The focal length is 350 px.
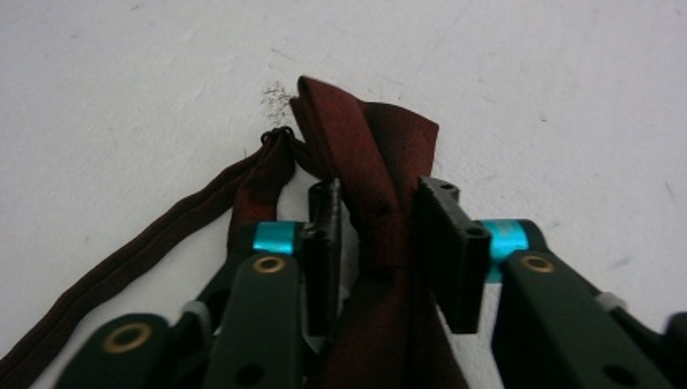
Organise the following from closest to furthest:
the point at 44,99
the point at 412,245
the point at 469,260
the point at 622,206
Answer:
the point at 469,260, the point at 412,245, the point at 622,206, the point at 44,99

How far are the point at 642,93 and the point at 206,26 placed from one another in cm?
20.8

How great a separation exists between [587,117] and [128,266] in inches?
7.26

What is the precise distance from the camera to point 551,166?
0.135 m

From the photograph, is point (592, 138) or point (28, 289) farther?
point (592, 138)

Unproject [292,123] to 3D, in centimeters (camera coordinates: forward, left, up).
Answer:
(14.5, 2.1, 2.9)

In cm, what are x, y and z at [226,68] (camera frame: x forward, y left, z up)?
(16.2, 5.4, 5.9)

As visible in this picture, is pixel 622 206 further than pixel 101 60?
No

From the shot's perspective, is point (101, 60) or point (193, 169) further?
point (101, 60)

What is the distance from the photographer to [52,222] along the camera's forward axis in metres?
0.122

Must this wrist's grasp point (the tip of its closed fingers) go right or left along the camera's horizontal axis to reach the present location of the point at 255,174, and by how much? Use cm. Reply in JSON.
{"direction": "left", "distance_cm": 3.8}

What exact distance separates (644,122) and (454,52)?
0.085 metres

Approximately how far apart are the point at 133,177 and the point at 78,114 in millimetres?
46

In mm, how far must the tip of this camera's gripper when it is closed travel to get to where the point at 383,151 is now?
22

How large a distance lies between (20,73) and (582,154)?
0.245 metres

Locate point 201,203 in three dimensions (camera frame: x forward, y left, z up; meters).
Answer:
(0.120, 0.048, -0.003)

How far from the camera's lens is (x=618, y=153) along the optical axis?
13.8 cm

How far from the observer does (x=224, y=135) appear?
14.2 cm

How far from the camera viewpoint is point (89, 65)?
0.162 meters

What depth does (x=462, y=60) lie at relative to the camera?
0.167 m

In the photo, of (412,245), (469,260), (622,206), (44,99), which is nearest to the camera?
(469,260)

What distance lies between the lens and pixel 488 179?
132 millimetres

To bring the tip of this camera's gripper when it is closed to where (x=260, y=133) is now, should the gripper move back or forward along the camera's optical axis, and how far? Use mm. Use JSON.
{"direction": "forward", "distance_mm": 30}

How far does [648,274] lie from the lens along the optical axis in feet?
0.371

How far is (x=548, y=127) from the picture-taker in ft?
0.476

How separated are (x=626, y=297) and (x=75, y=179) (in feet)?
0.637

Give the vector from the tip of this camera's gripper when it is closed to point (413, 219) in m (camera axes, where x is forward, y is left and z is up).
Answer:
(-0.012, -0.011, 0.001)
